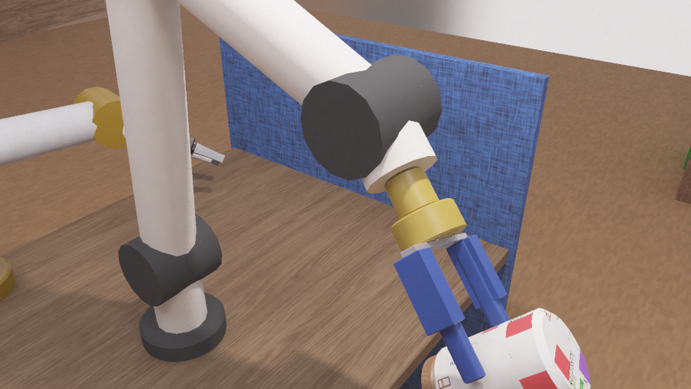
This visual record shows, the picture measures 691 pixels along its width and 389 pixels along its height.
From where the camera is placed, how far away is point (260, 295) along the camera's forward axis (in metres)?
0.985

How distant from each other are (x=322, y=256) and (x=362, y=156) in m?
0.574

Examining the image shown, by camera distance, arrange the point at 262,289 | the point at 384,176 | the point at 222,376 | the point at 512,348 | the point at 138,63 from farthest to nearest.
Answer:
the point at 262,289
the point at 222,376
the point at 138,63
the point at 384,176
the point at 512,348

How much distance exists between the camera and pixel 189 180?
74.7cm

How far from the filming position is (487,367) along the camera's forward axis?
477mm

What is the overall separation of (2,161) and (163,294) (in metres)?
0.432

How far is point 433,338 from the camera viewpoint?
0.903 m

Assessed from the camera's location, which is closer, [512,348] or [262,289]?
[512,348]

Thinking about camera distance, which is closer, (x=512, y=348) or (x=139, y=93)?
(x=512, y=348)

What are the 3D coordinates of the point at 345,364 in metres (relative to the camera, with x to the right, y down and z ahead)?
(-0.001, 0.255, 0.848)

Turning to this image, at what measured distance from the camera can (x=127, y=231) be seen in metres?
1.155

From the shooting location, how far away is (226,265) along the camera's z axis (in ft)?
3.469

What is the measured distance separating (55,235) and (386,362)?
0.730 meters

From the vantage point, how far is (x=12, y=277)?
997mm

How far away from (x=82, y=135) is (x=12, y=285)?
298 mm

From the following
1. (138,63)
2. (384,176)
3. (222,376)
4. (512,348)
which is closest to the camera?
(512,348)

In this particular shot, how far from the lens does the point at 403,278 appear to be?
1.603ft

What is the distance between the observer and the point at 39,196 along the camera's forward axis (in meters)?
2.471

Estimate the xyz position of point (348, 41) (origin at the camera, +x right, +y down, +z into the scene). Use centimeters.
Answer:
(0.7, -30.7, 113.4)

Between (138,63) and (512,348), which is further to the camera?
(138,63)

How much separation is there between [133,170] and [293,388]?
0.376 metres

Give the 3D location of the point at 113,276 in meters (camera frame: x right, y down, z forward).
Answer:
(-0.421, 0.149, 1.029)

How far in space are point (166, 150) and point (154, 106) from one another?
59 mm
